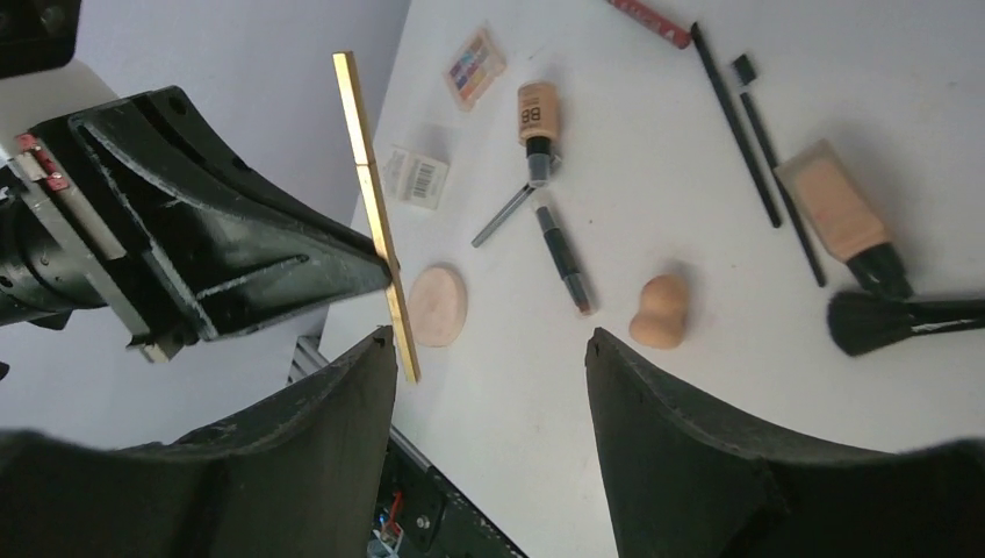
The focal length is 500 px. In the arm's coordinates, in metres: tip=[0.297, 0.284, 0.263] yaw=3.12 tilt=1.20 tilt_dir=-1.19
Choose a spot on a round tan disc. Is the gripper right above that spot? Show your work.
Round tan disc: at (436, 305)
Where the gripper would land: (767, 344)
Error right in the picture: about -0.331 m
Error up in the picture: about 0.047 m
Picture right, in the arm's axes = (cos(yaw), sin(yaw)) = (cos(3.12), sin(3.12)) = (-1.000, 0.022)
Picture up, in the arm's axes = (-sin(yaw), cos(yaw)) = (-0.022, -1.000)
Move = error right * picture right + error up * picture up = -0.331 * (-1.000, 0.022) + 0.047 * (-0.022, -1.000) = (0.330, -0.054) m
Goal = tip + move = (0.297, 0.284) + (0.330, -0.054) = (0.627, 0.230) m
Distance to move = sqrt(0.330^2 + (-0.054)^2) = 0.334 m
Lined up (within 0.02 m)? 0.334 >= 0.02, so no
